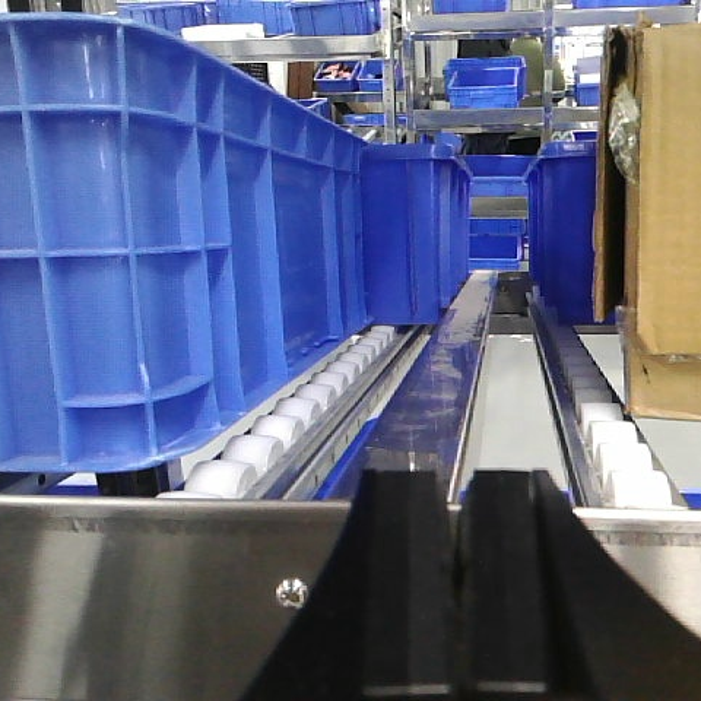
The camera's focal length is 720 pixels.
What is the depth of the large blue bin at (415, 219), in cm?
67.5
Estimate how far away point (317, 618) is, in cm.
8.0
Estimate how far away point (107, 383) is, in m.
0.27
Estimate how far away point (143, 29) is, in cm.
25.8
